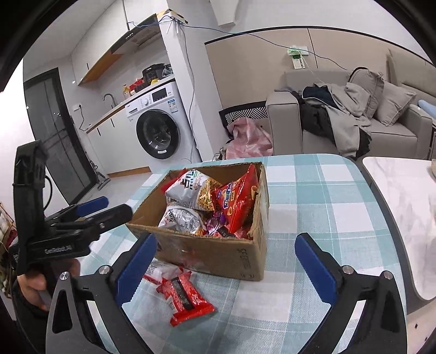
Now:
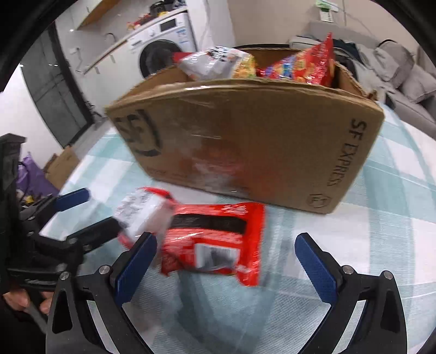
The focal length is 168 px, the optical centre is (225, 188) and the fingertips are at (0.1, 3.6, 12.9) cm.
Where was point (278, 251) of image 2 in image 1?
[227, 302]
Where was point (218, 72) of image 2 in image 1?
[189, 196]
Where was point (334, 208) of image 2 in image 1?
[262, 277]
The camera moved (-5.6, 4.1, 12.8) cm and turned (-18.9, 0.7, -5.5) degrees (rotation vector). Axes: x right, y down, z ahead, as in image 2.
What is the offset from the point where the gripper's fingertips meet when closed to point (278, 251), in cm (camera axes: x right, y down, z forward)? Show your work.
In image 1: (227, 302)
Lens distortion: too large to triangulate
Estimated depth ≈ 12.7 cm
Right of the camera ≈ 4.3 cm
Down from the camera ≈ 5.2 cm
Offset = (right, down, depth) - fingertips = (4.3, 5.2, 12.7) - (0.1, 3.6, 12.9) = (4.2, 1.6, -0.2) cm
Between the fingers? maybe
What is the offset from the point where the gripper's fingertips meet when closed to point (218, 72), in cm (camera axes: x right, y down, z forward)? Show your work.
In image 1: (189, 196)
Lens distortion: too large to triangulate
Estimated depth ≈ 15.1 cm
Right of the camera ≈ -0.8 cm
Down from the camera ≈ -12.7 cm
Offset = (right, down, depth) - fingertips = (-0.8, -12.7, 15.1) - (0.1, 3.6, 12.9) = (-0.9, -16.3, 2.2) cm
Between the fingers? no
